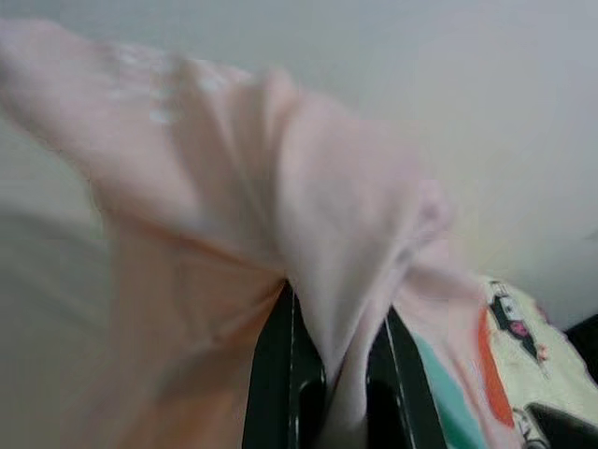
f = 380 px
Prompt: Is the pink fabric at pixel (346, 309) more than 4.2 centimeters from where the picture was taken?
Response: Yes.

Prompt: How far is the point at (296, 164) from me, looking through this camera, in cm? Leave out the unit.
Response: 10.2

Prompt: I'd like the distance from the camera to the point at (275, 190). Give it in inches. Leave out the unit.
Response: 3.8

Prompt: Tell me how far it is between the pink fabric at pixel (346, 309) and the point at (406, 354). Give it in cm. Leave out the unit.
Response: 1.4

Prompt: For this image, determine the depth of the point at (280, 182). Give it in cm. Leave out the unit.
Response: 9.7

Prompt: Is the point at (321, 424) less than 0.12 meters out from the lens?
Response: Yes.

